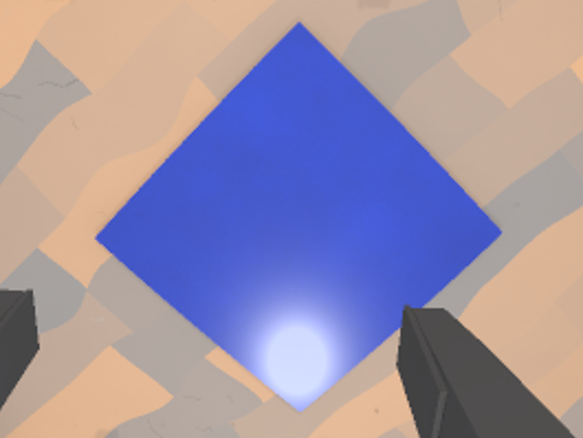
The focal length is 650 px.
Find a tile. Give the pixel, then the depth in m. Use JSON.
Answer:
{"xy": [298, 223], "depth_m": 0.222}

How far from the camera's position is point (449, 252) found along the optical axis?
0.743 ft

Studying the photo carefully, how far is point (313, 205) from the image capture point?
22.0cm

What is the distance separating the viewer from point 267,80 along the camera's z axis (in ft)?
0.679

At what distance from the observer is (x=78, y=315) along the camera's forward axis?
0.769 ft
